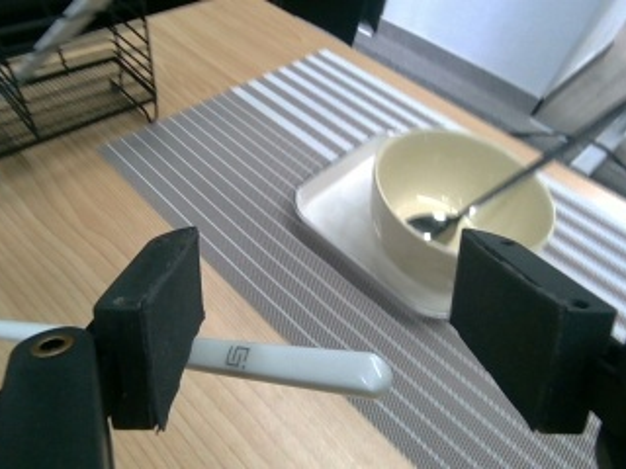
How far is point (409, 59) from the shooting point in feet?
5.943

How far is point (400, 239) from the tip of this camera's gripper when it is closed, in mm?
163

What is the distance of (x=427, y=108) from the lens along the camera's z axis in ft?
1.513

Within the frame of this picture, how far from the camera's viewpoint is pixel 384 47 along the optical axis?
185.3 centimetres

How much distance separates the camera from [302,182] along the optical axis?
363mm

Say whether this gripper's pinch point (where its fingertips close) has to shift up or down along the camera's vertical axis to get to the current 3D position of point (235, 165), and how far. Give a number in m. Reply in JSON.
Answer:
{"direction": "up", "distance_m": 0.067}

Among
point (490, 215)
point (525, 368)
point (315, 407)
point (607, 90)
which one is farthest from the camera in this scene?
point (607, 90)

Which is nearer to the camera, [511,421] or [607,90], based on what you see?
[511,421]

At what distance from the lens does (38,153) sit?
343 mm

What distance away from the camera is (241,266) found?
0.984ft

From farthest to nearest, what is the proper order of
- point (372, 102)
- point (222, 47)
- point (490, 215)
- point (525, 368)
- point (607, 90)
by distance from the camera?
point (607, 90), point (222, 47), point (372, 102), point (490, 215), point (525, 368)

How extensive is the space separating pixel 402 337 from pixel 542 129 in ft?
5.301

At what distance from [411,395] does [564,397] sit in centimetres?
20.1

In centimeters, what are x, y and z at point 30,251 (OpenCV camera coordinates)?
(-19.7, 1.2, 28.4)

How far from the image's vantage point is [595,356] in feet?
0.230

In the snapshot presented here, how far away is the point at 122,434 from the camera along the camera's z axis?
0.726ft

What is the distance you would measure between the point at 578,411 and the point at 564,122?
189.5cm

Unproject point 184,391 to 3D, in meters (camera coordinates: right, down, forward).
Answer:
(-0.074, 0.091, 0.241)

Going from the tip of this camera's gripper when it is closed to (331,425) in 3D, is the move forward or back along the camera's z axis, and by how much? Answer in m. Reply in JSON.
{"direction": "forward", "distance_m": 0.129}

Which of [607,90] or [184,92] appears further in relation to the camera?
[607,90]

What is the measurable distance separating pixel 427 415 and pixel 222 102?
0.330 metres

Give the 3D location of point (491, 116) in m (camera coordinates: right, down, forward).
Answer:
(0.665, -0.442, 1.617)

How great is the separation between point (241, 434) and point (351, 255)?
5.27 inches

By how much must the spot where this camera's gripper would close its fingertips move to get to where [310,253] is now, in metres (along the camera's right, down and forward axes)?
(-0.005, 0.007, 0.204)

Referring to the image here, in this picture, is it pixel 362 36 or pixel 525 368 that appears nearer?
pixel 525 368

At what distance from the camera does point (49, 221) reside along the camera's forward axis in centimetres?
30.2

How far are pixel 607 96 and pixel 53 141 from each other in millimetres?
2146
